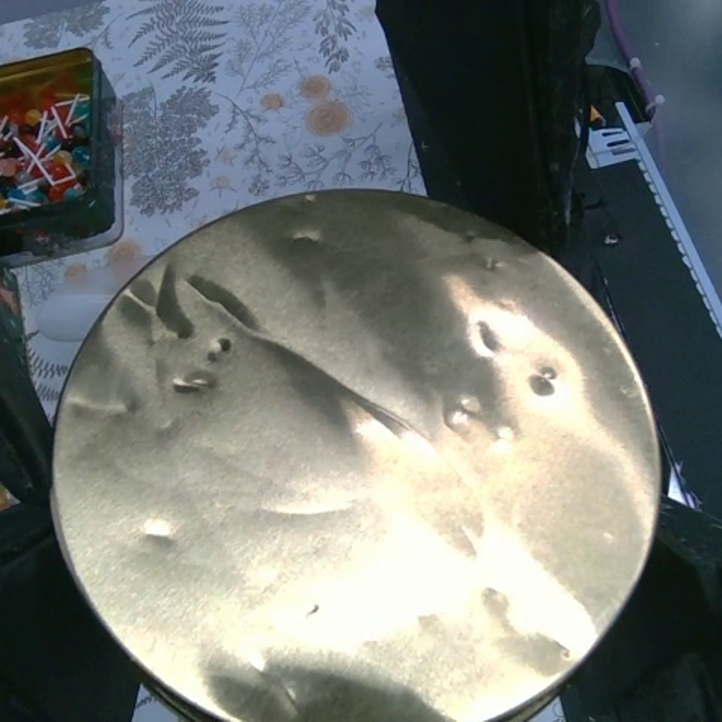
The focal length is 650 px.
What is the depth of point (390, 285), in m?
0.097
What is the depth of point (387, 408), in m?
0.087
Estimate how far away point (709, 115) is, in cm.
49.4
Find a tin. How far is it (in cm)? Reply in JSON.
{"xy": [355, 452], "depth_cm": 8.4}
